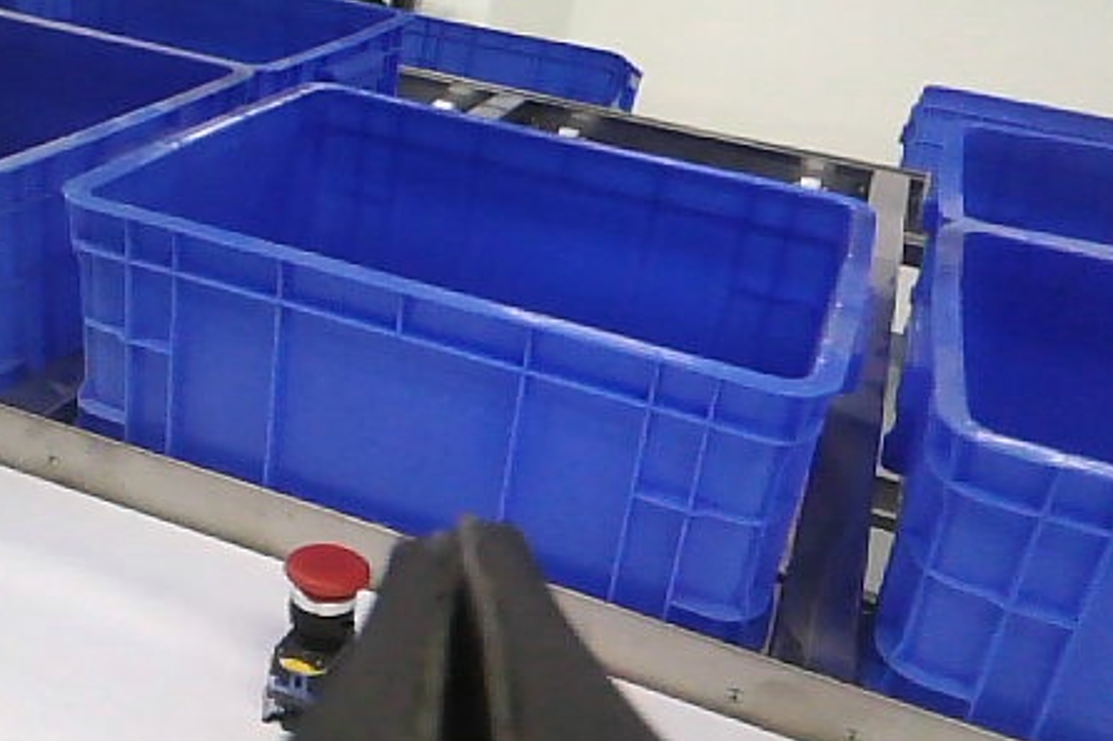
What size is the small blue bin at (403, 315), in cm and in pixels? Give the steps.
True size: about 40.4 cm
Edges: (76, 240), (820, 425)
Size in the image = sqrt((820 - 76)^2 + (425 - 240)^2) = 767 px
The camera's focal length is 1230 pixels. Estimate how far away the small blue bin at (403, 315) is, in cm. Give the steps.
Depth = focal length * true size / size in the image = 1230 * 40.4 / 767 = 64.8 cm
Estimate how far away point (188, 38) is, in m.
1.340
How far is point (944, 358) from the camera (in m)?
0.615
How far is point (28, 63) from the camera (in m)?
1.037
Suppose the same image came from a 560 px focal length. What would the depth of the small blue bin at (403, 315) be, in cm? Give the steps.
Depth = focal length * true size / size in the image = 560 * 40.4 / 767 = 29.5 cm
